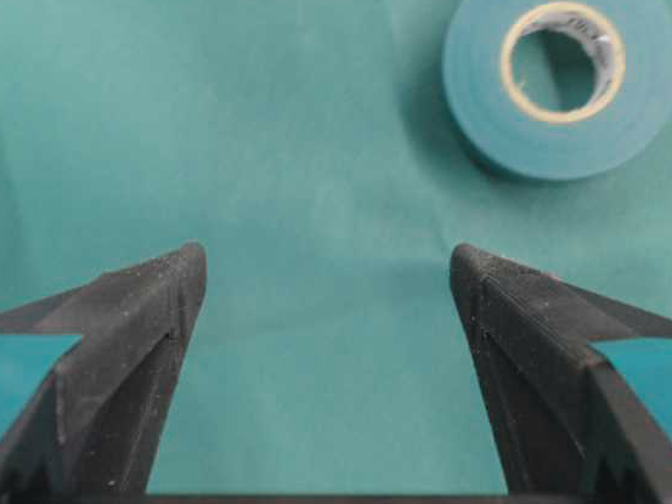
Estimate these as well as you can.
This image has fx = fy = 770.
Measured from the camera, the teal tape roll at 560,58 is 25.4cm away.
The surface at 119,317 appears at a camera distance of 11.5cm.
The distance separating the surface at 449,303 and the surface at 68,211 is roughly 12.8cm.
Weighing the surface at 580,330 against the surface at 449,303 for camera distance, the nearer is the surface at 580,330.
